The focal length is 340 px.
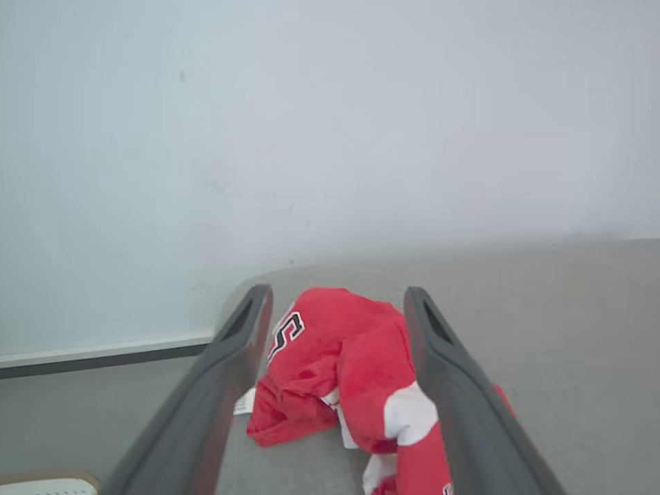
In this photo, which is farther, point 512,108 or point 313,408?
point 512,108

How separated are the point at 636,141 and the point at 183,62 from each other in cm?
84.7

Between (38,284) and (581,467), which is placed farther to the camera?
(38,284)

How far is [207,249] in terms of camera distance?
63.7 centimetres

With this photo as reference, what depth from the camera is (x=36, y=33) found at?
411mm

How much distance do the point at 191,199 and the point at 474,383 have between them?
1.907 ft

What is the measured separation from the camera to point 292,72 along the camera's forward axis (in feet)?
1.616

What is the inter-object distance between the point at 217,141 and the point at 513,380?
0.528 m

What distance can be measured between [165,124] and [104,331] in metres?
0.473

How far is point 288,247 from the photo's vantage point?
670 millimetres

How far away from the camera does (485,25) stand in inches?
19.52

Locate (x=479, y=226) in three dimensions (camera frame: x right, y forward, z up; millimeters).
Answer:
(323, 723, 46)

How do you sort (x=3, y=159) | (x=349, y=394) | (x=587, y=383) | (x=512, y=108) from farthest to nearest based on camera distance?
1. (x=512, y=108)
2. (x=3, y=159)
3. (x=587, y=383)
4. (x=349, y=394)

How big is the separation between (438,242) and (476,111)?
0.886 ft

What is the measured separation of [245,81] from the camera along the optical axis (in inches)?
19.22

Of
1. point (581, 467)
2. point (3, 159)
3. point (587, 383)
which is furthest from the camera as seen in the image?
point (3, 159)

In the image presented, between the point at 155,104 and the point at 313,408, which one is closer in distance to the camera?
the point at 313,408

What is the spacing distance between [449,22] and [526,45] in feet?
0.449

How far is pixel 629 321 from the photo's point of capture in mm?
496

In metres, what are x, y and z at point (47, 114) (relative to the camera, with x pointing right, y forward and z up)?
(-0.383, 0.462, 0.180)

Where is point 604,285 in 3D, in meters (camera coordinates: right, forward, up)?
(0.494, 0.573, -0.068)

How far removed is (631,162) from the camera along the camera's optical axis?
2.273ft

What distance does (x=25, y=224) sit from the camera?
1.771ft
